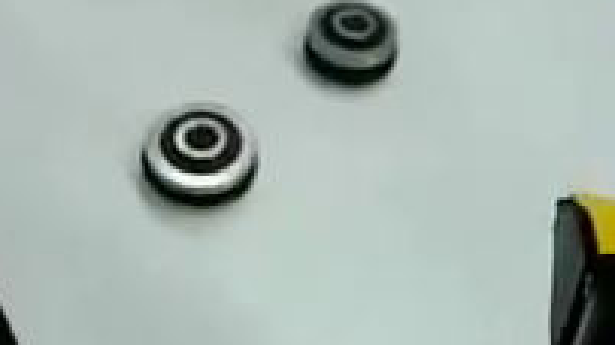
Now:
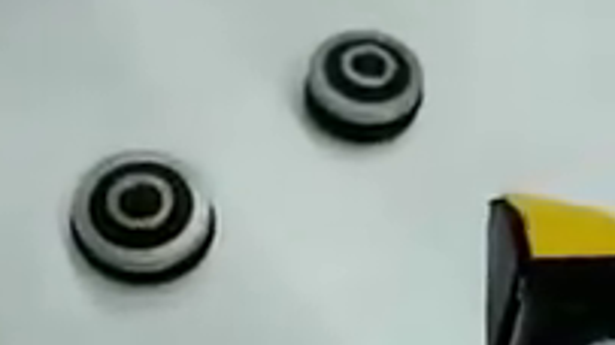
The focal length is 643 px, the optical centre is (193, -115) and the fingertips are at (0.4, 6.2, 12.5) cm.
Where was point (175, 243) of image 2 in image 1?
[232, 169]
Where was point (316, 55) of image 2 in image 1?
[312, 18]
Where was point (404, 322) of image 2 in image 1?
[415, 215]
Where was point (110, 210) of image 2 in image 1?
[178, 146]
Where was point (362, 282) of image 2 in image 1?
[375, 188]
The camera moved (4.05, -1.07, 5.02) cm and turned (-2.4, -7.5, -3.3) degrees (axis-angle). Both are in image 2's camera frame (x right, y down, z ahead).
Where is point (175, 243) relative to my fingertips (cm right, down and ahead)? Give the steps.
Same point in image 1: (232, 169)
Lens distortion: large, but it has little effect on this depth
Without the rotation = (232, 169) rotated by (2.4, 7.5, 3.3) degrees = (300, 145)
Shift in x = 300 - 175 = 125 px
Pixels from centre = 300 - 193 = 107 px
Depth = (focal length × move right - pixels from centre × move ahead) / shift = (643 × 4.05 - 107 × 5.02) / 125 = (2604.15 - 537.14) / 125 = 2067.01 / 125 = 16.5 cm
Right of the camera ≈ -0.5 cm
Down from the camera ≈ 10.3 cm
Offset = (right, down, depth) - fingertips = (-0.5, 10.3, 16.5) - (0.4, 6.2, 12.5) = (-0.9, 4.1, 4.0) cm
Between the fingers? no
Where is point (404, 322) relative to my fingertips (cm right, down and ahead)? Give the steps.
Same point in image 1: (415, 215)
Lens distortion: too large to triangulate
Estimated depth ≈ 15.1 cm
Right of the camera ≈ 6.2 cm
Down from the camera ≈ 13.0 cm
Offset = (right, down, depth) - fingertips = (6.2, 13.0, 15.1) - (0.4, 6.2, 12.5) = (5.8, 6.8, 2.6) cm
Between the fingers? no
